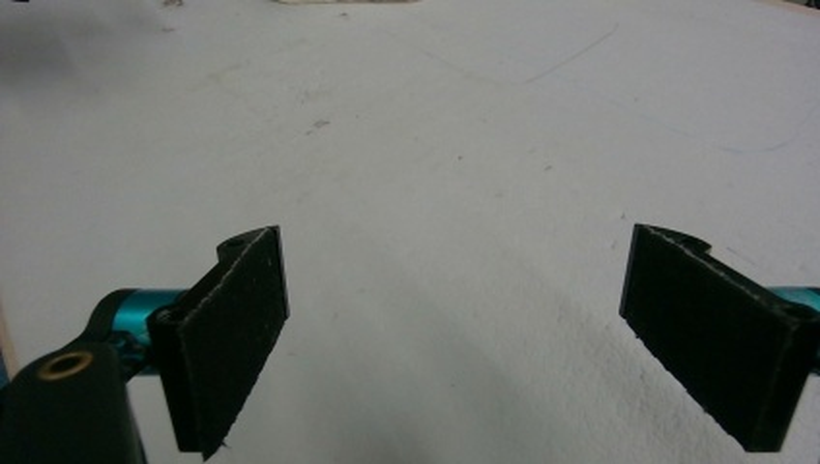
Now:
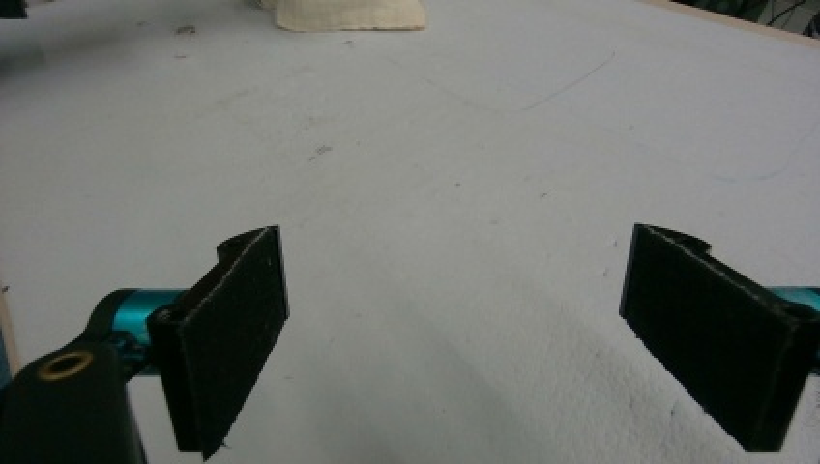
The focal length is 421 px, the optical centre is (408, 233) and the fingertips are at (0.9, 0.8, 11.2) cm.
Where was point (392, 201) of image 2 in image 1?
[393, 174]
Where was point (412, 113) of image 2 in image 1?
[412, 85]
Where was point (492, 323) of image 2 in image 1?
[499, 297]
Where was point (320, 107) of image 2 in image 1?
[316, 80]
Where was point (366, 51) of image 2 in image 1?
[362, 23]
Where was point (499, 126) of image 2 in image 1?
[502, 99]
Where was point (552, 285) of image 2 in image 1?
[559, 257]
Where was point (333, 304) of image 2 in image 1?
[335, 279]
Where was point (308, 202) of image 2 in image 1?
[306, 176]
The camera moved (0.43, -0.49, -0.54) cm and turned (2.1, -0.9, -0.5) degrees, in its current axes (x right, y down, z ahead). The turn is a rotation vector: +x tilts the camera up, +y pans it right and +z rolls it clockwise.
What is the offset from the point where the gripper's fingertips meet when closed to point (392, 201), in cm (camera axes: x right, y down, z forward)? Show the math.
In image 1: (393, 174)
Lens distortion: small
Without the rotation = (393, 174) rotated by (-2.1, 0.9, 0.5) degrees = (400, 190)
Parallax in y = 190 - 201 = -11 px
Pixels from centre = 190 - 233 = -43 px
Depth = (focal length * move down - pixels from centre * move ahead) / parallax = (421 * (-0.49) - (-43) * (-0.54)) / (-11) = (-206.29 - 23.22) / (-11) = -229.51 / (-11) = 20.9 cm
Right of the camera = (x - centre x) * depth / focal length = (392 - 408) * 20.9 / 421 = -0.8 cm
Down from the camera = (y - centre y) * depth / focal length = (201 - 233) * 20.9 / 421 = -1.6 cm
From the fingertips = (right, down, depth) - fingertips = (-0.8, -1.6, 20.9) - (0.9, 0.8, 11.2) = (-1.7, -2.4, 9.7) cm
Between the fingers? no
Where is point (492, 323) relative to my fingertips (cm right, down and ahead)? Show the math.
In image 1: (499, 297)
Lens distortion: small
Without the rotation = (499, 297) rotated by (-2.1, 0.9, 0.5) degrees = (506, 314)
Parallax in x = 506 - 492 = 14 px
Pixels from centre = 506 - 408 = 98 px
Depth = (focal length * move right - pixels from centre * move ahead) / parallax = (421 * 0.43 - 98 * (-0.54)) / 14 = (181.03 - (-52.92)) / 14 = 233.95 / 14 = 16.7 cm
Right of the camera = (x - centre x) * depth / focal length = (492 - 408) * 16.7 / 421 = 3.3 cm
Down from the camera = (y - centre y) * depth / focal length = (323 - 233) * 16.7 / 421 = 3.6 cm
From the fingertips = (right, down, depth) - fingertips = (3.3, 3.6, 16.7) - (0.9, 0.8, 11.2) = (2.4, 2.8, 5.5) cm
Between the fingers? no
